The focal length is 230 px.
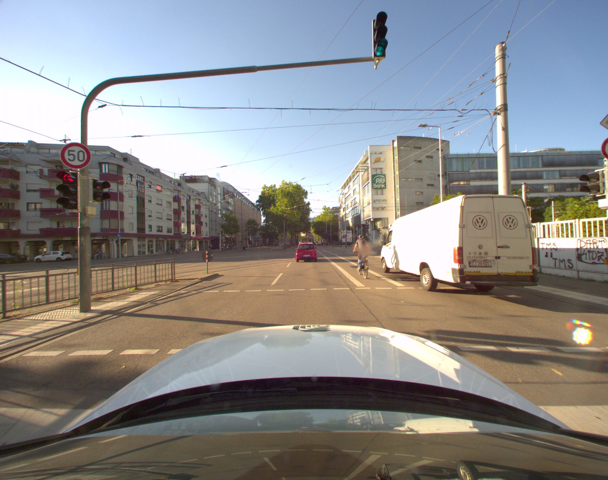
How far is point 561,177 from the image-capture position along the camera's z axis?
5474 centimetres

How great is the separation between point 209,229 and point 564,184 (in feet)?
311

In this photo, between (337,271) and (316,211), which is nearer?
(337,271)

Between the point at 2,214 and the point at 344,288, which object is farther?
the point at 2,214

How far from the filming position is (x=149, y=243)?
4771cm

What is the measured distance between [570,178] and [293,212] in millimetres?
67362

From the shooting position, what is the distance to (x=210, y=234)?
234 feet

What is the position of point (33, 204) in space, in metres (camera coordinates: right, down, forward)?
(-40.68, -4.97, 33.65)

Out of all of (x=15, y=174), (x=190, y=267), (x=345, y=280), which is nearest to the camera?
(x=345, y=280)

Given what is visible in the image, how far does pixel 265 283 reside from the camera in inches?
321

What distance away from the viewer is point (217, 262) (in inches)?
778

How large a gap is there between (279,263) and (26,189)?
4345 cm

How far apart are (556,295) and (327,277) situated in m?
6.57

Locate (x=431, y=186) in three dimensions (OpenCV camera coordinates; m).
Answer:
(28.98, -12.14, 53.58)

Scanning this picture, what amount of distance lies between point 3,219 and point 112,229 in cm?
1442

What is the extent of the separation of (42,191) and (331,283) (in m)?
46.0

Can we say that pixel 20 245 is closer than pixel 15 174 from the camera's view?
No

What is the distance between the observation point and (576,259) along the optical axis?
7558mm

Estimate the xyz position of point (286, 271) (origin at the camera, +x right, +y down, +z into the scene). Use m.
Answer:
(-1.09, 1.60, 11.18)

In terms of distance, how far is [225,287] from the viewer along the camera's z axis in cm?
753

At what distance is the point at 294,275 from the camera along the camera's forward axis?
32.5 feet

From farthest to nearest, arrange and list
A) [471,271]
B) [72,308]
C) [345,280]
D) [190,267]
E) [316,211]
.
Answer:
[316,211]
[190,267]
[345,280]
[72,308]
[471,271]

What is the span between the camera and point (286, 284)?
25.6ft
